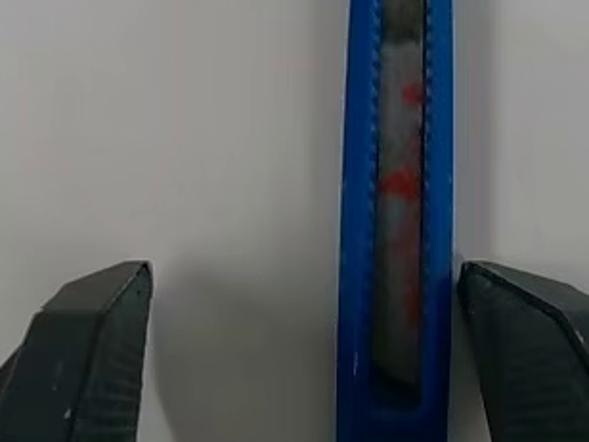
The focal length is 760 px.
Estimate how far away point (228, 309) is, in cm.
10.6
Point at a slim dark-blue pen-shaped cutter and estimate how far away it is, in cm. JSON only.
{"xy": [396, 240], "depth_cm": 10.0}
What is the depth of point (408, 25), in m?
0.10
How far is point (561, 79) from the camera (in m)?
0.11
